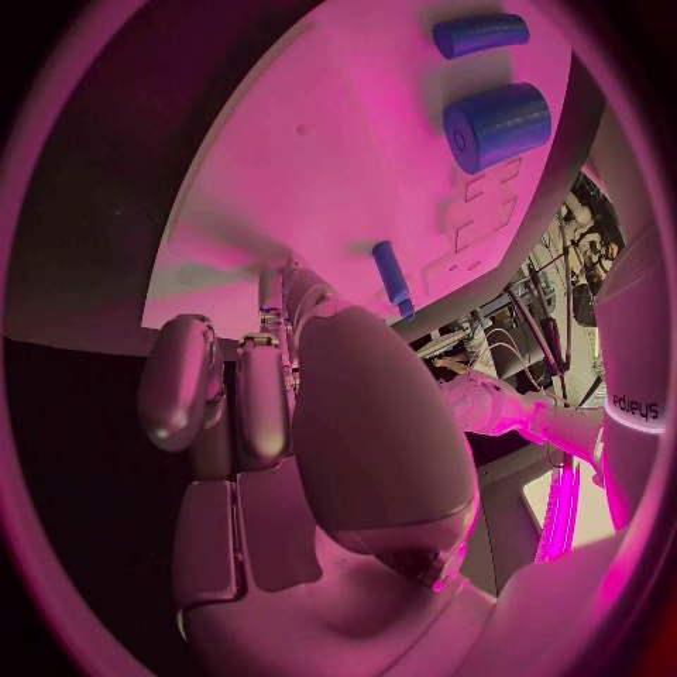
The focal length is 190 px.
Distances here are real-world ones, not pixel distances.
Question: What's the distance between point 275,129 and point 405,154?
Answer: About 7.5 cm

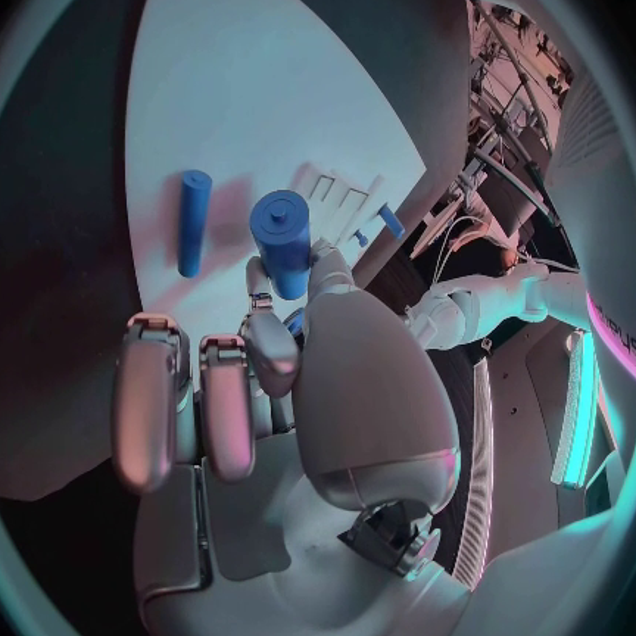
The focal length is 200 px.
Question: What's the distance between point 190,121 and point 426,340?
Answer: About 38.1 cm

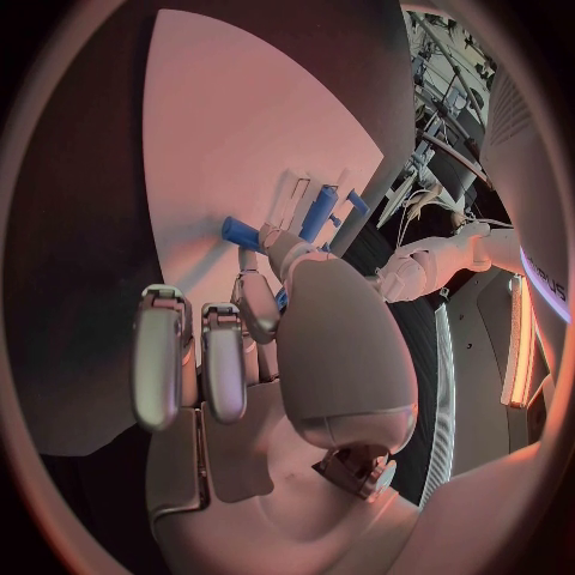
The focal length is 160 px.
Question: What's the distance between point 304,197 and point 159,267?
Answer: About 14.2 cm

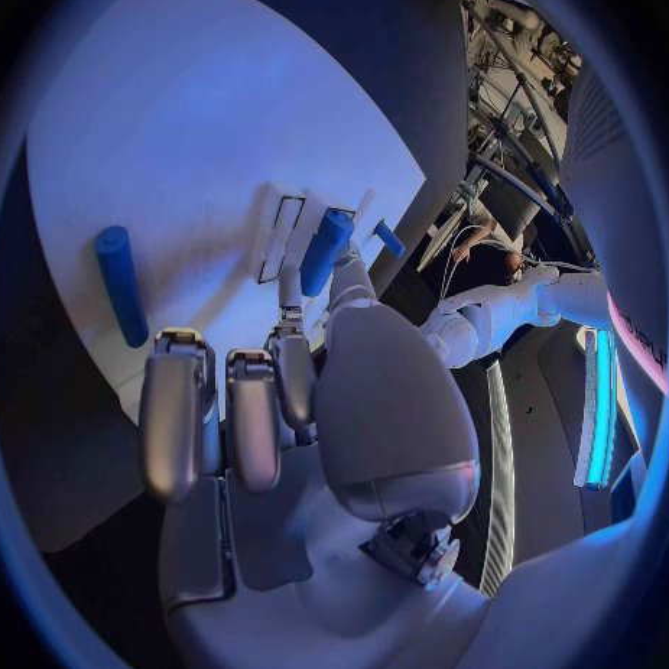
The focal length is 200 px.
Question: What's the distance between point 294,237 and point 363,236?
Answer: About 12.3 cm

